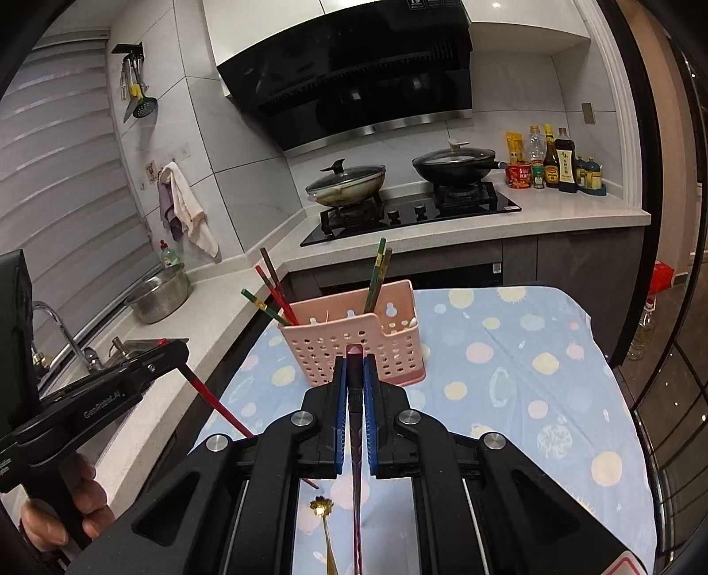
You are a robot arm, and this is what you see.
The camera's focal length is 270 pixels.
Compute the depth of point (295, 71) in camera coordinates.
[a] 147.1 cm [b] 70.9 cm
[b]
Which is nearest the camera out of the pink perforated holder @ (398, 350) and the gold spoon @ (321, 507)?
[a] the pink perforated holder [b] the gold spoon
[b]
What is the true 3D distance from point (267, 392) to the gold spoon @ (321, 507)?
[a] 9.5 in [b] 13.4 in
[a]
